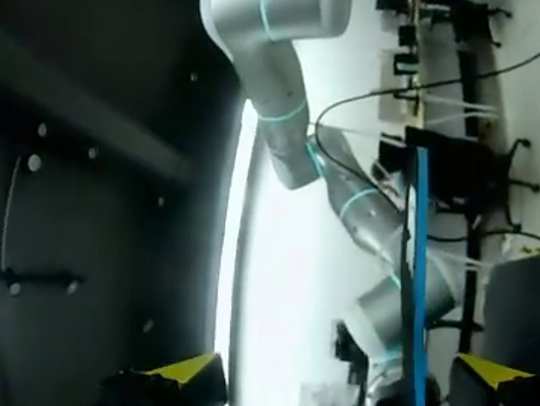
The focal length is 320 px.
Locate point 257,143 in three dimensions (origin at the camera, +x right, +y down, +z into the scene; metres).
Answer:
(-0.154, -0.689, 3.668)

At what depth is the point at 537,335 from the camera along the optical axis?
0.393 meters

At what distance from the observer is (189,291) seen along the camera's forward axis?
329.4 centimetres

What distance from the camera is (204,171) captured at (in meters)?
3.483

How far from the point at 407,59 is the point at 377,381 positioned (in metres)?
3.250

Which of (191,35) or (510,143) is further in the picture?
(191,35)

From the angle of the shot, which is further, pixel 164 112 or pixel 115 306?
pixel 164 112

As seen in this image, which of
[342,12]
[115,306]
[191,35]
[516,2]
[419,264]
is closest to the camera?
[419,264]

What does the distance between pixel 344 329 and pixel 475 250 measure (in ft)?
4.962

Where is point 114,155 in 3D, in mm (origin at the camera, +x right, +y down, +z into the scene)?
(-1239, -392, 2289)

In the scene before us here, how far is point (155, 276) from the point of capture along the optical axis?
3.186 meters

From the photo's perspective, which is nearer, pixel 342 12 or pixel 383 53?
pixel 342 12

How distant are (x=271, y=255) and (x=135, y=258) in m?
1.401

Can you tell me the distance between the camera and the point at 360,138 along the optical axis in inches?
127.98

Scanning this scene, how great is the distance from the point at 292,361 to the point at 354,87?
3072 millimetres

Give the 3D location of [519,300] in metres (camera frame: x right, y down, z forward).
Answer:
(0.520, 0.200, 0.499)

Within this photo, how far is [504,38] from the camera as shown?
1.958 m

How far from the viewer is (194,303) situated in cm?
324.7

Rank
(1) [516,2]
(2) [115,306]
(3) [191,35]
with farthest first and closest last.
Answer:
(3) [191,35] > (2) [115,306] > (1) [516,2]

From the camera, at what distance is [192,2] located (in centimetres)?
325.4

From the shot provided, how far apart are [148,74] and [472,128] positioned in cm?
337.4

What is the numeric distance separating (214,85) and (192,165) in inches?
44.20

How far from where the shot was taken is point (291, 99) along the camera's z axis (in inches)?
19.22
